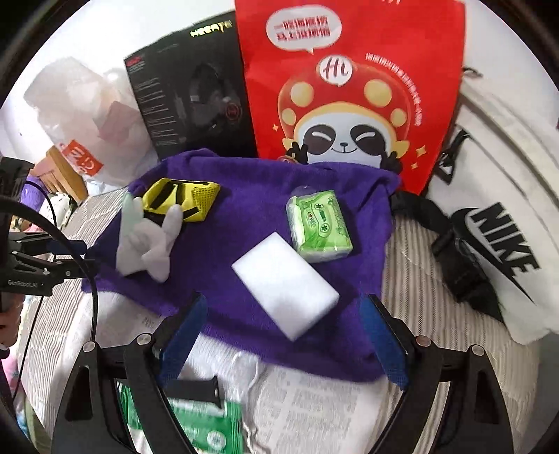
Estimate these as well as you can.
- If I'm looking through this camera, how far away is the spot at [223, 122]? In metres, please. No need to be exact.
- 0.25 metres
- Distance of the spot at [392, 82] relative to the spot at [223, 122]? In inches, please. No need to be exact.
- 8 inches
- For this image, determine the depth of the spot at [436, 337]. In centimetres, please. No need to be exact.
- 15 centimetres
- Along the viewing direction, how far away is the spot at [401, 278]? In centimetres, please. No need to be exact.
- 19 centimetres
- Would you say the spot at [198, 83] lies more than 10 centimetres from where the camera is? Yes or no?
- yes
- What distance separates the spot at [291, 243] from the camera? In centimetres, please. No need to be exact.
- 22 centimetres
